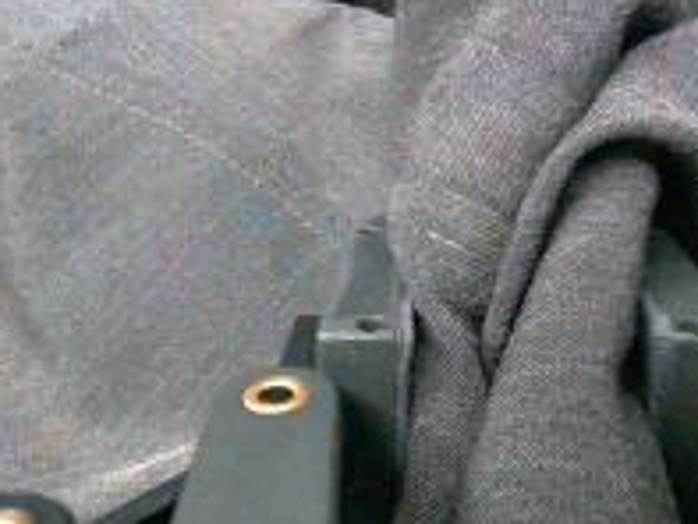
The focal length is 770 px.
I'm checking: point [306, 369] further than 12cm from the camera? no
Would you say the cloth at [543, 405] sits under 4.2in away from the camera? yes
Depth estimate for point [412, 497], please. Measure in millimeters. around 76mm
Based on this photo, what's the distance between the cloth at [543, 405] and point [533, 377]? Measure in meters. around 0.003m
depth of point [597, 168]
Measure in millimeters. around 83mm
